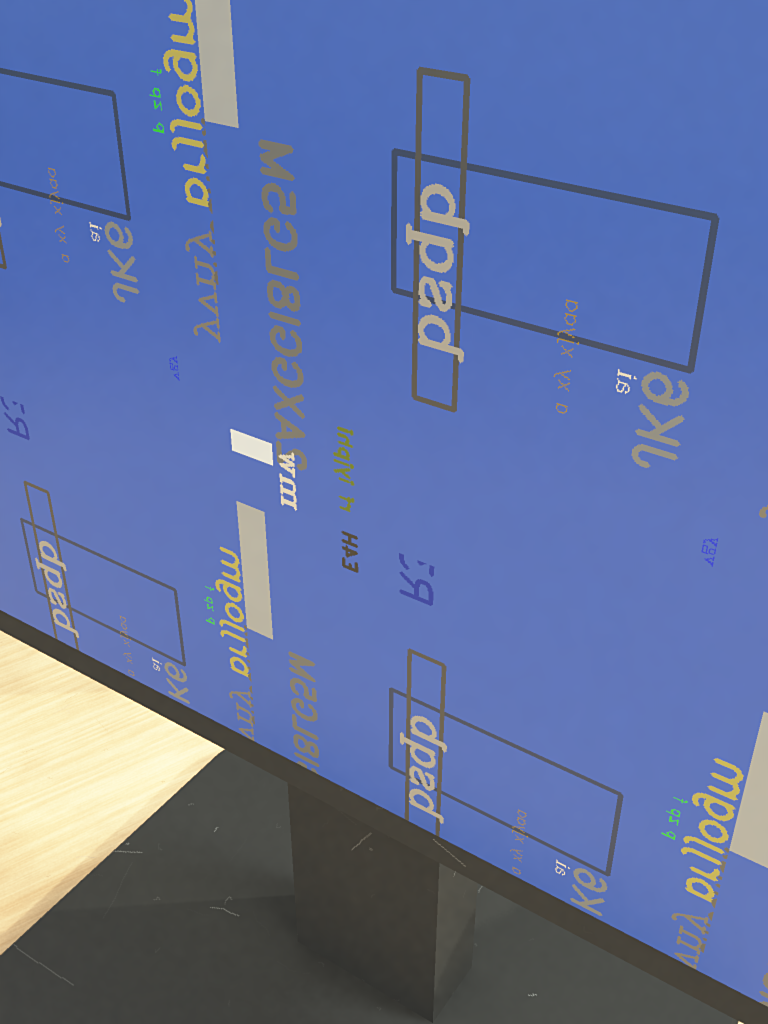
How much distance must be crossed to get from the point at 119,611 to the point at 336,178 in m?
0.169

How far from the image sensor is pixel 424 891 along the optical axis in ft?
1.142

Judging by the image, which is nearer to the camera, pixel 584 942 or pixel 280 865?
pixel 584 942

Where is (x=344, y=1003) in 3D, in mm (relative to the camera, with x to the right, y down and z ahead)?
(-13, 162, 387)

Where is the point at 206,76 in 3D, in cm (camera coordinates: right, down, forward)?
(-3.6, -8.8, 23.7)

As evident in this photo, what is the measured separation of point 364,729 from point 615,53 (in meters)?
0.184

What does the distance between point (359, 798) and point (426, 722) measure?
0.152 feet

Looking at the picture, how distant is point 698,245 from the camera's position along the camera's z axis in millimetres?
195

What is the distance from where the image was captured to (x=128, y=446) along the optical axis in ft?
1.019

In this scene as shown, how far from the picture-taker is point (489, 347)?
22.9 cm

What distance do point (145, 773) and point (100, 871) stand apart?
0.059 meters

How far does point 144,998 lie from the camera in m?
0.388

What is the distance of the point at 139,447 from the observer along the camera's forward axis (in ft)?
1.011

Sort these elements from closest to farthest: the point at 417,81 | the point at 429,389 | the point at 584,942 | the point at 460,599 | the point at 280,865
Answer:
the point at 417,81, the point at 429,389, the point at 460,599, the point at 584,942, the point at 280,865

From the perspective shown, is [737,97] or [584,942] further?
[584,942]

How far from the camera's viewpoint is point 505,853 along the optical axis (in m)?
0.301

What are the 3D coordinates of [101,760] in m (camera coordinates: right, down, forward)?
(-0.118, 0.104, 0.491)

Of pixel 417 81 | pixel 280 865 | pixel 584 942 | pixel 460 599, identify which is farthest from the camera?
pixel 280 865

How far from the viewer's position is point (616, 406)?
0.219 meters

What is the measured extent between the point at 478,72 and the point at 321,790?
20.8 cm

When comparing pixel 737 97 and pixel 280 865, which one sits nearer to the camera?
pixel 737 97

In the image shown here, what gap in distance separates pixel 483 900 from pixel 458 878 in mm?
71

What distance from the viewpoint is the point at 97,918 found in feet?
1.359
